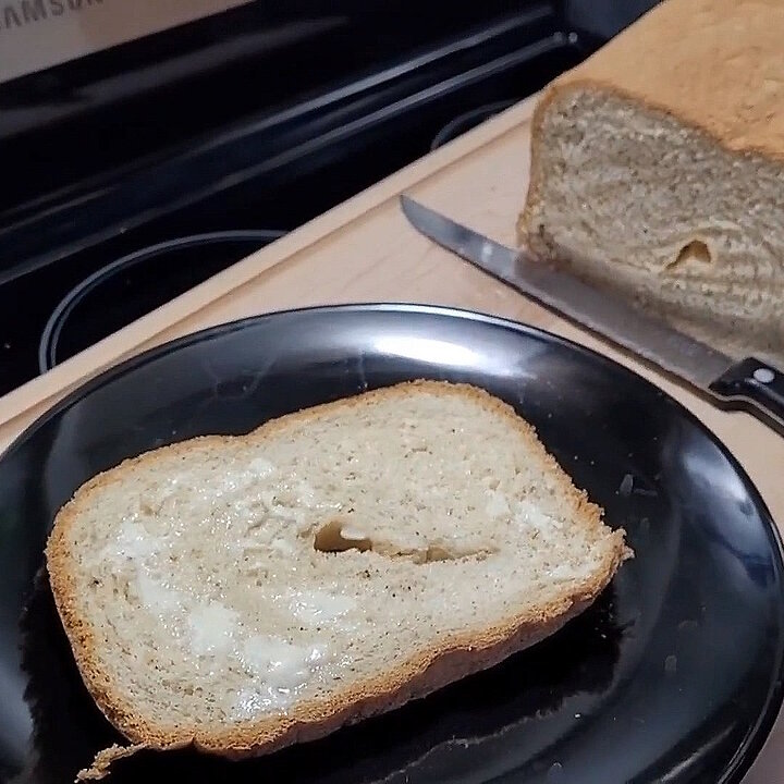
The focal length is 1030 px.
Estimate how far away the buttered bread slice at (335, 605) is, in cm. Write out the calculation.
Endpoints: (70, 649), (600, 509)
Physical size ≈ 13.3 cm
Apparent size = sqrt((600 - 70)^2 + (649 - 509)^2) = 548 px
Distance from the camera = focal length * physical size / apparent size = 1030 * 13.3 / 548 = 25.0 cm
